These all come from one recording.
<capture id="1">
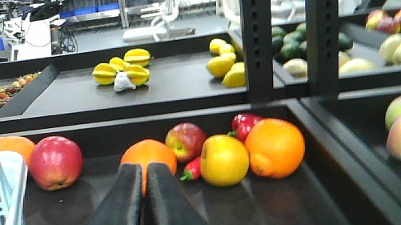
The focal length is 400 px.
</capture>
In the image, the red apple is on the left.
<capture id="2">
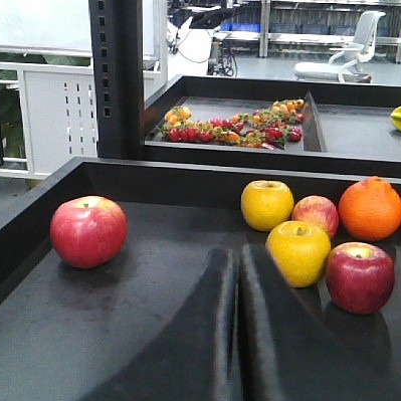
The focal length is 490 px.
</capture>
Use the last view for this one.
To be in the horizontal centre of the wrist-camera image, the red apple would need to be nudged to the left.
